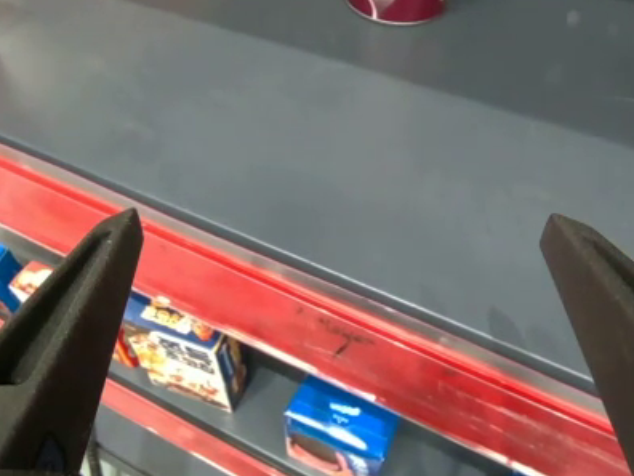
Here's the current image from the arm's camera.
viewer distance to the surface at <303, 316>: 26.5 cm.
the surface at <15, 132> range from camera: 29.4 cm.
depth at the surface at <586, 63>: 36.3 cm.
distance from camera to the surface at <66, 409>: 8.3 cm.
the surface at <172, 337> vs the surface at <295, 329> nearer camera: The surface at <295, 329>.
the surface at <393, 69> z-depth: 34.7 cm.
